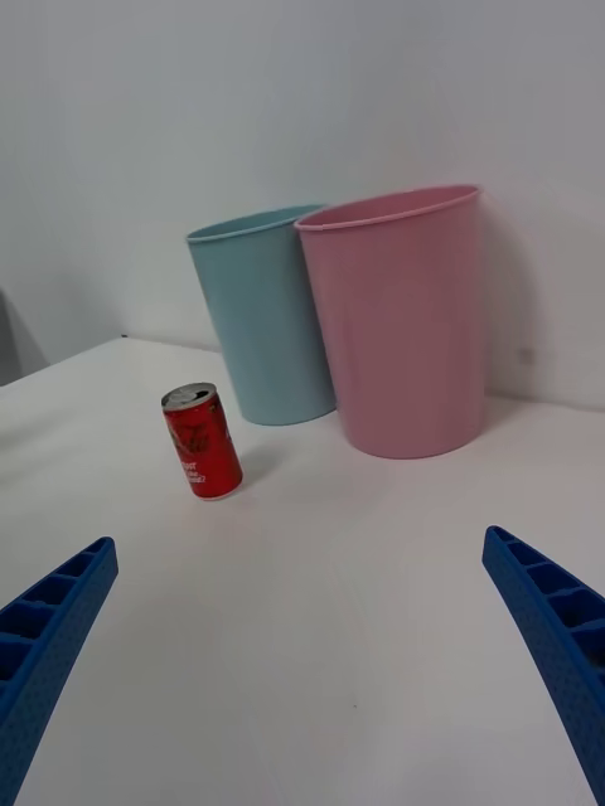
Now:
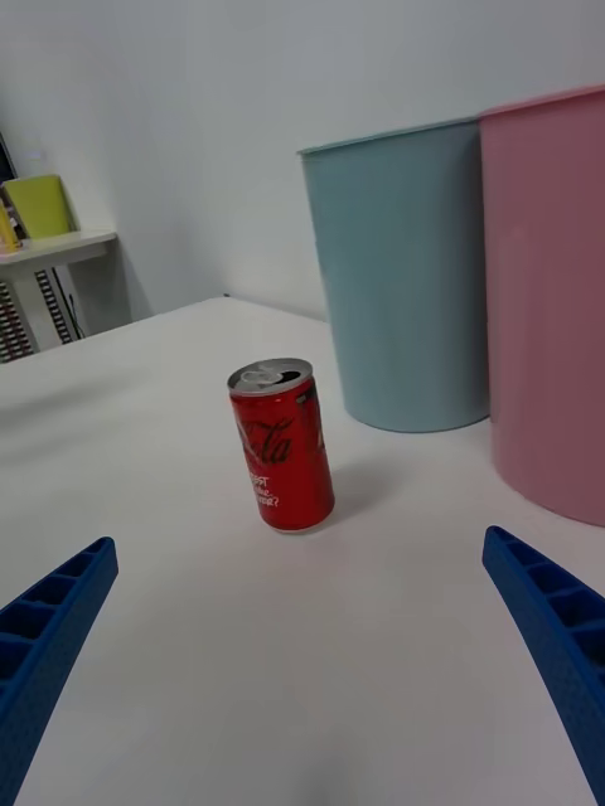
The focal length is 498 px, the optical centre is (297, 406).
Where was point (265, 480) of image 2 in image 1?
[194, 465]
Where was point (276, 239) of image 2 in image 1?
[165, 287]
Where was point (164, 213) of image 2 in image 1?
[52, 266]
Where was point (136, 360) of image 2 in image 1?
[56, 402]
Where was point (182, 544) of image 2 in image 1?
[139, 522]
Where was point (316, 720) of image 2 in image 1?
[248, 587]
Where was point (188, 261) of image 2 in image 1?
[81, 308]
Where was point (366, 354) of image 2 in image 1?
[250, 374]
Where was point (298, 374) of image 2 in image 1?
[206, 392]
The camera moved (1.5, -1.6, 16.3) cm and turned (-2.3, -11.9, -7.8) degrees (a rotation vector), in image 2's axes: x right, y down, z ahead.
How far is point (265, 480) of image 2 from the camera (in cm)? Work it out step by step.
Same point in image 1: (194, 465)
Lens distortion: small
Without the rotation = (194, 465) rotated by (2.3, 11.9, 7.8) degrees = (293, 437)
Parallax in y = 437 - 480 = -43 px
Pixels from centre = 437 - 406 = 31 px
Depth = (focal length * move down - pixels from centre * move ahead) / parallax = (498 * (-1.6) - 31 * 16.3) / (-43) = (-796.8 - 505.3) / (-43) = -1302.1 / (-43) = 30.3 cm
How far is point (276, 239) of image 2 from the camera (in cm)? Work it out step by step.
Same point in image 1: (165, 287)
Lens distortion: small
Without the rotation = (165, 287) rotated by (2.3, 11.9, 7.8) degrees = (288, 260)
Parallax in y = 260 - 239 = 21 px
Pixels from centre = 260 - 406 = -146 px
Depth = (focal length * move down - pixels from centre * move ahead) / parallax = (498 * (-1.6) - (-146) * 16.3) / 21 = (-796.8 - (-2379.8)) / 21 = 1583 / 21 = 75.4 cm
